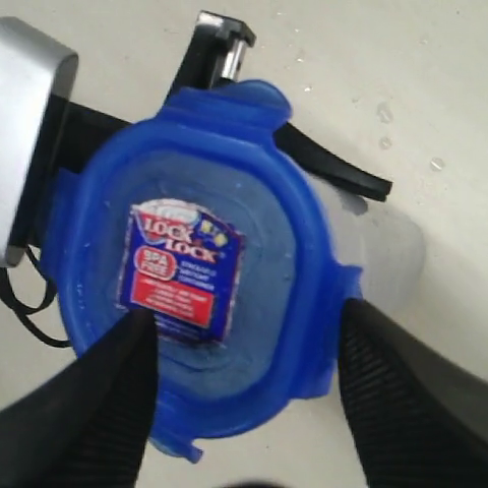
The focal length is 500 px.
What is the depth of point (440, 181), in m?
0.272
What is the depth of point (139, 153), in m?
0.141
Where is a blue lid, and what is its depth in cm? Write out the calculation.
Pixel: (192, 223)
Edges: (130, 127), (278, 412)
Size in the image = √((278 − 130)² + (412 − 127)²) = 321 px
Physical size ≈ 8.5 cm
Depth = focal length × physical size ÷ size in the image = 500 × 8.5 ÷ 321 = 13.2 cm
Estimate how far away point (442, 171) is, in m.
0.272
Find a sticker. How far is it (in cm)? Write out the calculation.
Pixel: (181, 263)
Edges: (170, 337), (190, 203)
Size in the image = √((190 − 170)² + (337 − 203)²) = 135 px
Physical size ≈ 3.6 cm
Depth = focal length × physical size ÷ size in the image = 500 × 3.6 ÷ 135 = 13.3 cm
